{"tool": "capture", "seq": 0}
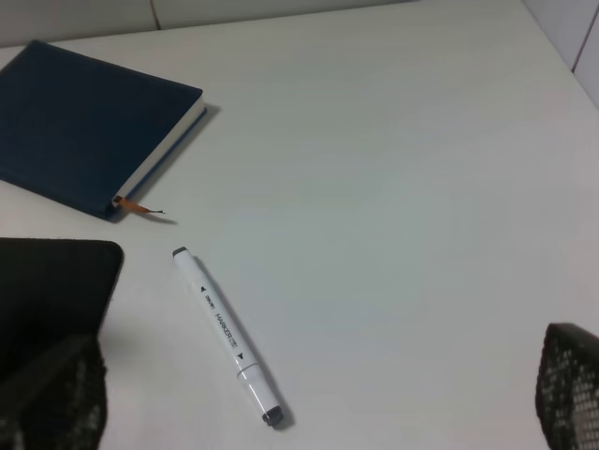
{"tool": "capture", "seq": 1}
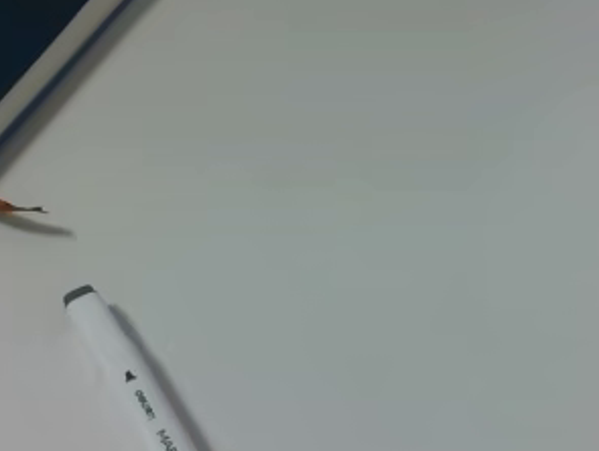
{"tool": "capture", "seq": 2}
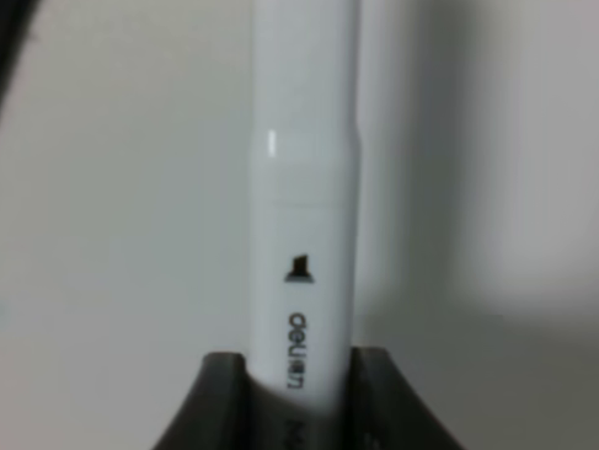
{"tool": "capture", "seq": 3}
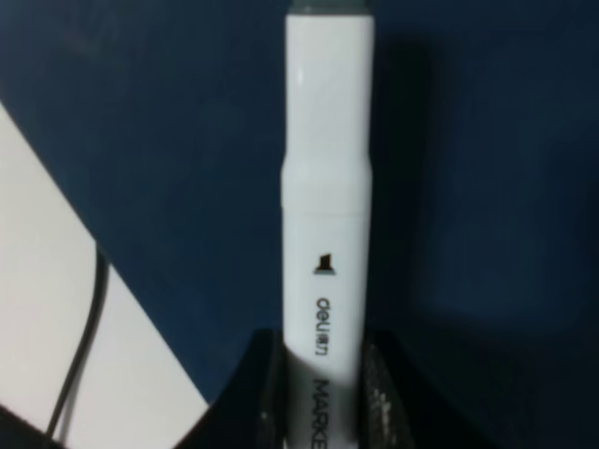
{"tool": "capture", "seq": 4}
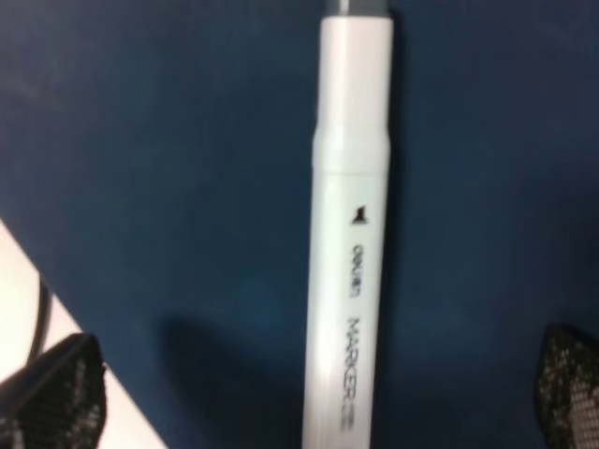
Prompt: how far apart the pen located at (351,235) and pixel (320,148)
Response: 0.020 m.

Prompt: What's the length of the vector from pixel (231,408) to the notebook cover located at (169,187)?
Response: 0.062 m.

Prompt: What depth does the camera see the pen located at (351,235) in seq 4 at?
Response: 0.122 m.

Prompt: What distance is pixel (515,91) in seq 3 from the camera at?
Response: 0.123 m.

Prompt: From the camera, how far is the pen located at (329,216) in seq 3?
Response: 0.093 m.

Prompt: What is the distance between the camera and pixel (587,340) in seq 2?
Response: 0.171 m.

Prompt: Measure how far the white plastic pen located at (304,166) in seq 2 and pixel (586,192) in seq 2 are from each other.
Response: 0.083 m.

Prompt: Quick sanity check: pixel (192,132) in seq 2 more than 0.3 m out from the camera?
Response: No.

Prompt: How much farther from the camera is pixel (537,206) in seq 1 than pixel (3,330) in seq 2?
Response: 0.296 m.

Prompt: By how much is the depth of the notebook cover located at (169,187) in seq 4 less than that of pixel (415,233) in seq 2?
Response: 0.021 m.

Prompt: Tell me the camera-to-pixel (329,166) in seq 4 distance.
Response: 0.119 m.

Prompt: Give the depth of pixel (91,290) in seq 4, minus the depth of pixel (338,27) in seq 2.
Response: 0.056 m.

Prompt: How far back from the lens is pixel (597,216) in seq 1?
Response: 0.463 m.

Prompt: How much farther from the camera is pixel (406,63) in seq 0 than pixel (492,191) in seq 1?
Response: 0.118 m.

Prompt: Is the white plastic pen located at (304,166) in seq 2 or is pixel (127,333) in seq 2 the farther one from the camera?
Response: Pixel (127,333) in seq 2.

